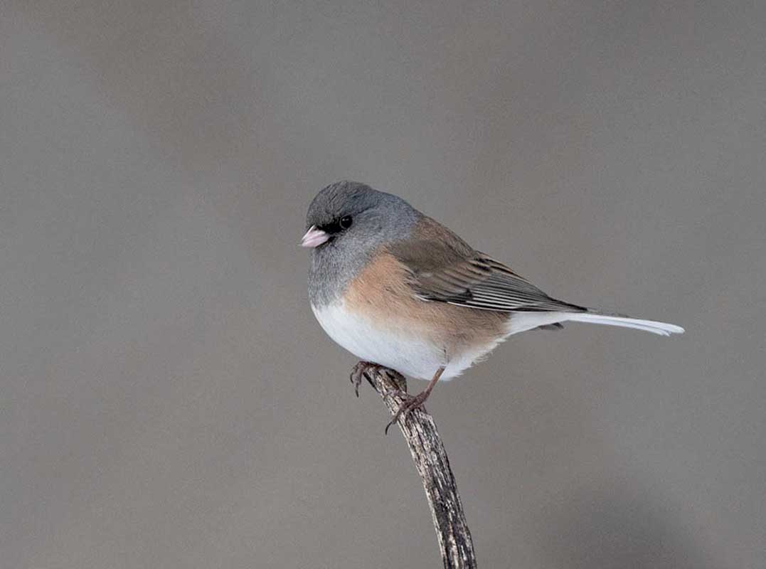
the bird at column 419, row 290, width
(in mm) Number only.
76
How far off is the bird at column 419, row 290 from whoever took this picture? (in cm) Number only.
45.4
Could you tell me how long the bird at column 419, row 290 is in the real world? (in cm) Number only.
13.8
